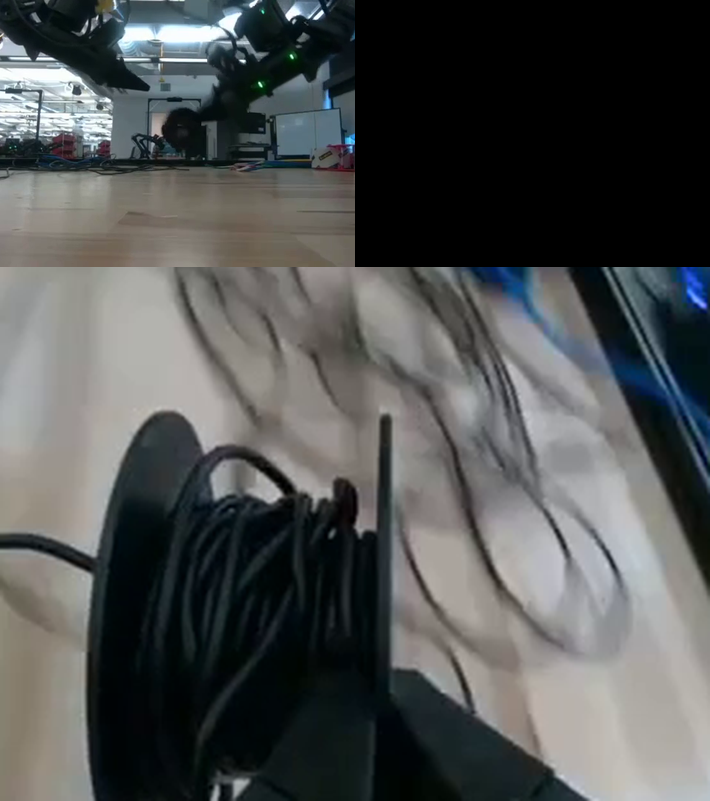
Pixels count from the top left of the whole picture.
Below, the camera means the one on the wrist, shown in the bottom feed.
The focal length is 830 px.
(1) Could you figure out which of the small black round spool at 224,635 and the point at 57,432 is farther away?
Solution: Comparing the small black round spool at 224,635 with the point at 57,432, the object at greater depth is the point at 57,432.
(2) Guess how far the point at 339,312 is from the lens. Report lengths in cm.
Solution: The distance from the camera to the point at 339,312 is 36.6 cm.
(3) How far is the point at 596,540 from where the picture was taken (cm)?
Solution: The point at 596,540 is at a depth of 37.1 cm.
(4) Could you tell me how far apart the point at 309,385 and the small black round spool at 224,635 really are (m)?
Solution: The distance from the point at 309,385 to the small black round spool at 224,635 is 0.224 m.
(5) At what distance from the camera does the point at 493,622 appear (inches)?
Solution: The point at 493,622 lies at roughly 11.8 in from the camera.
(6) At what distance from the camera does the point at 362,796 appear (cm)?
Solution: The point at 362,796 sits 7.0 cm from the camera.
